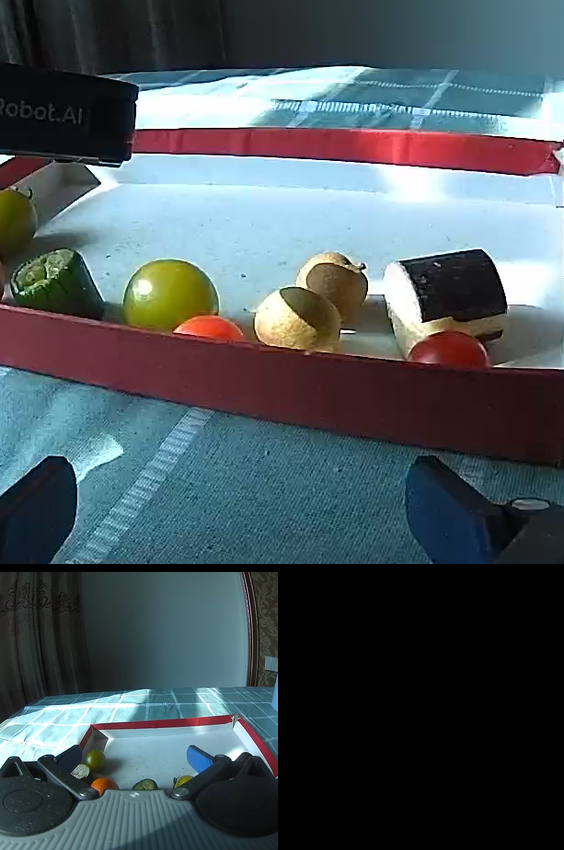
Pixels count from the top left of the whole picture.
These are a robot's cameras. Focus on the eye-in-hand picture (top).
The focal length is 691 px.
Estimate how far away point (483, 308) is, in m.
0.222
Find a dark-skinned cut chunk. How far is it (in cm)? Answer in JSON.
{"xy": [452, 290], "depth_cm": 22.1}
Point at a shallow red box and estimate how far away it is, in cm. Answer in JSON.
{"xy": [342, 391], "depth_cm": 19.7}
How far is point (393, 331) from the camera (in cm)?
25.3
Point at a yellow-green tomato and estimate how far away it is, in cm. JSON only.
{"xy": [169, 294], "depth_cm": 24.6}
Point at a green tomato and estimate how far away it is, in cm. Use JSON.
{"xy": [3, 218], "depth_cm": 34.5}
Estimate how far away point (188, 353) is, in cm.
21.2
